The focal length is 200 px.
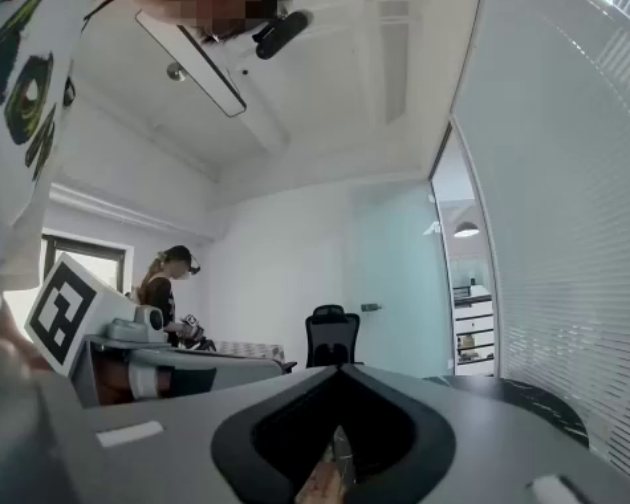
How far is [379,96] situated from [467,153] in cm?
152.0

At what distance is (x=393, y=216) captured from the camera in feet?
6.630

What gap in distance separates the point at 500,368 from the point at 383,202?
1.837 m

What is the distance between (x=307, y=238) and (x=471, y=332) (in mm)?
2227

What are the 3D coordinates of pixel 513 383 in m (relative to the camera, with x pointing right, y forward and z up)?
(0.802, 0.476, -0.539)

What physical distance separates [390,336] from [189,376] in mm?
2039

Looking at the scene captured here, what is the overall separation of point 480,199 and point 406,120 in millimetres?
1920

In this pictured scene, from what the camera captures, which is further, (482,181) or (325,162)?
(325,162)

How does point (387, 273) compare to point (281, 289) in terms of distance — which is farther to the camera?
point (281, 289)

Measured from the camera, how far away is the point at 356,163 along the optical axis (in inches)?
90.89

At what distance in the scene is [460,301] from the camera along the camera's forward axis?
1865 millimetres

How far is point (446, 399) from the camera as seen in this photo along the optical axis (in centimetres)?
5.5

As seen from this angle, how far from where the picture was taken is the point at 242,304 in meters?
2.481

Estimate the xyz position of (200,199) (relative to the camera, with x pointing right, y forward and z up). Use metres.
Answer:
(-1.732, 2.876, 0.800)

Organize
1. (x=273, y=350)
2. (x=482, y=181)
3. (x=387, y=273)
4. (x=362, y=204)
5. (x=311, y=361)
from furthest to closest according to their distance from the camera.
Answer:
1. (x=362, y=204)
2. (x=387, y=273)
3. (x=311, y=361)
4. (x=273, y=350)
5. (x=482, y=181)

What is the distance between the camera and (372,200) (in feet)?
7.001

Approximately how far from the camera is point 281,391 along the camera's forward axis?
75 millimetres

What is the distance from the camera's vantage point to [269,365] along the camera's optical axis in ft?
0.425

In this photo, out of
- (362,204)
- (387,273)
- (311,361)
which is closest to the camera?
(311,361)

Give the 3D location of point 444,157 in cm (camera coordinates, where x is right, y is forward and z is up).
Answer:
(116.7, 153.7, 90.8)

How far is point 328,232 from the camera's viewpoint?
223.8cm

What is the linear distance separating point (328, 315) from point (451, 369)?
4.612ft

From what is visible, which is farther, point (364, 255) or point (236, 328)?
point (236, 328)
